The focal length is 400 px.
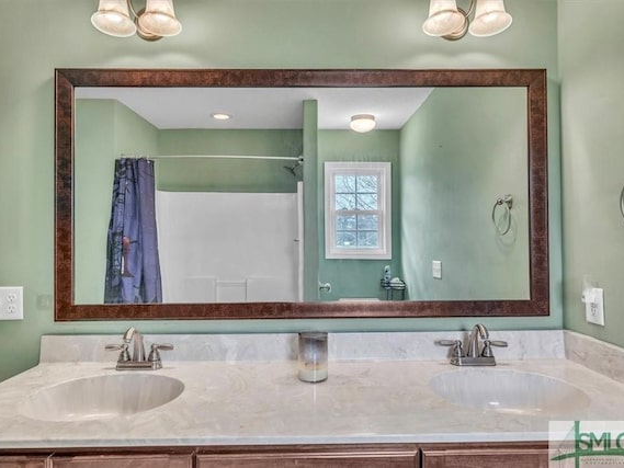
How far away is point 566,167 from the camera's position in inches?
61.8

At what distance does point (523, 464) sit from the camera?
991 millimetres

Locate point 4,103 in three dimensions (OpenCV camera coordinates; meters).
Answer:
(-1.20, -0.51, 1.55)

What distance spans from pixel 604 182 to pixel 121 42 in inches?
73.2

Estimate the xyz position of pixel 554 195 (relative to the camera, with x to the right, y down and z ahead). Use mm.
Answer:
(977, -155, 1610)

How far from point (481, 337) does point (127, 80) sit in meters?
1.69

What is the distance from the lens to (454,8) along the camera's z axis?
4.80 feet

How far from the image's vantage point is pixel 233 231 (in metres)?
1.61

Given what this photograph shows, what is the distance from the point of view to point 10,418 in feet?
3.48

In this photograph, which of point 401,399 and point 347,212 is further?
point 347,212

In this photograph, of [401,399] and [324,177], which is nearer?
[401,399]

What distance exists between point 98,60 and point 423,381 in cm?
172

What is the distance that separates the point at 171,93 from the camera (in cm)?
160

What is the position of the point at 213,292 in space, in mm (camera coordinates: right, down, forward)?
(-395, 233, 1595)

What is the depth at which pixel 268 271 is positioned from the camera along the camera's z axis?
1.60 metres

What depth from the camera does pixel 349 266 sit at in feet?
5.27

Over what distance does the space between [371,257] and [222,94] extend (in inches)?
35.0

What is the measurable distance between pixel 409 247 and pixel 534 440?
794 millimetres

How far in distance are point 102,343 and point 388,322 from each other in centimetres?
112

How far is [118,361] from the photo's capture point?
147 cm
